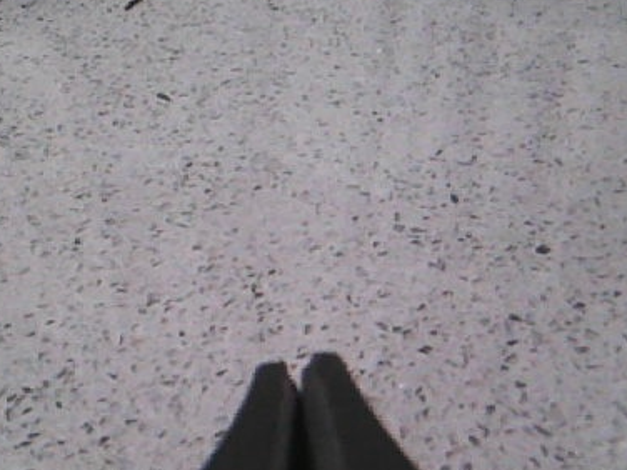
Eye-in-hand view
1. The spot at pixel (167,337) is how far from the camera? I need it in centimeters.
18.3
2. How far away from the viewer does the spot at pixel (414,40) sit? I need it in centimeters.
28.5
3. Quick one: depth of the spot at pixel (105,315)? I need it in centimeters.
18.9
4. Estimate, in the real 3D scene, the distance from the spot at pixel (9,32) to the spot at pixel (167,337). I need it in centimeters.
17.2
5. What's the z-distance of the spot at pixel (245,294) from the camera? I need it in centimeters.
19.2
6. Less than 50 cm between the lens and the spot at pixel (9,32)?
yes
